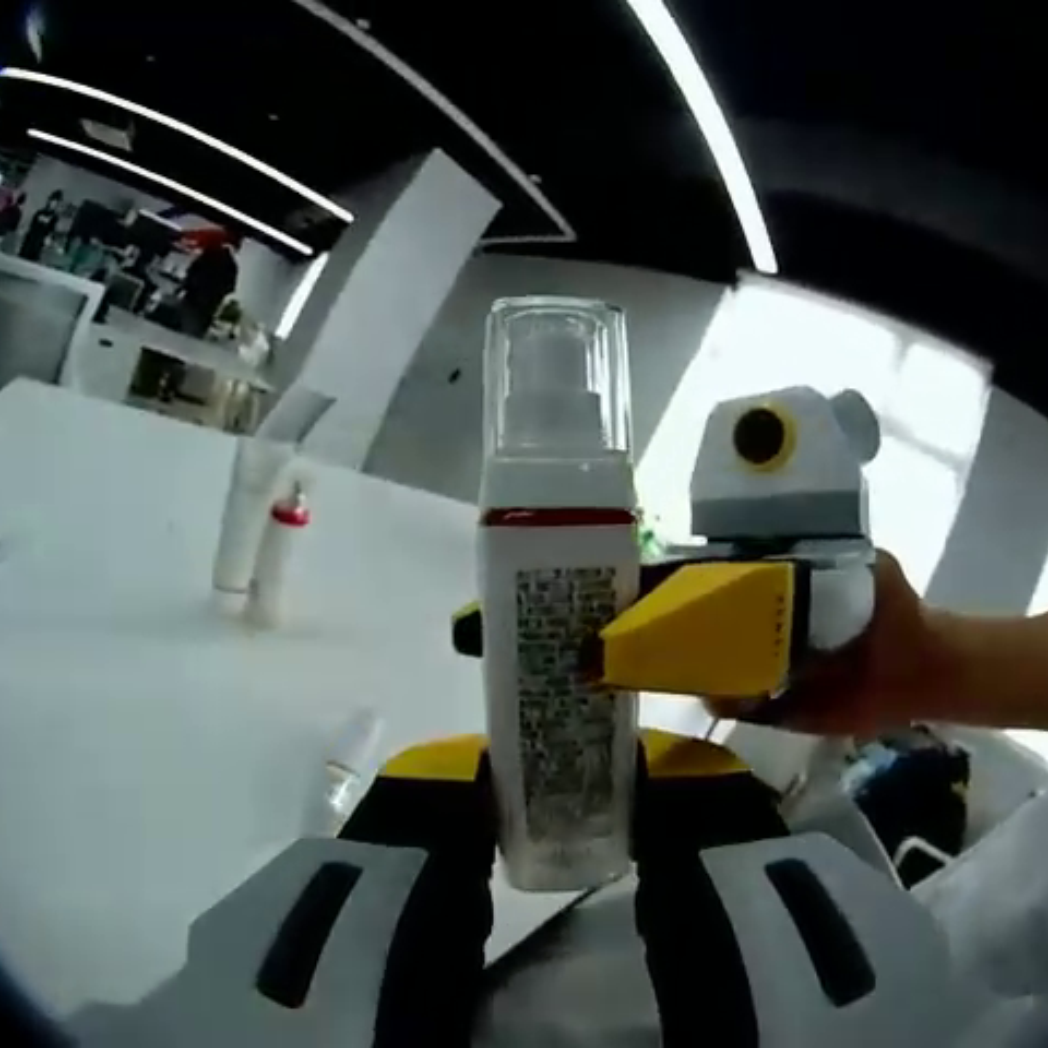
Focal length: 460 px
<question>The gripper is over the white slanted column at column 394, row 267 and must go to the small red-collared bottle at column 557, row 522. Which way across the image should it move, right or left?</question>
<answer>Right.</answer>
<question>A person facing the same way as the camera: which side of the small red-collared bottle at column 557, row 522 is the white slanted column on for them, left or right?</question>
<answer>Left.</answer>
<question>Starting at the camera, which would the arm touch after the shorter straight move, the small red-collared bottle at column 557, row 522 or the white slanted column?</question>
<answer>The small red-collared bottle.</answer>
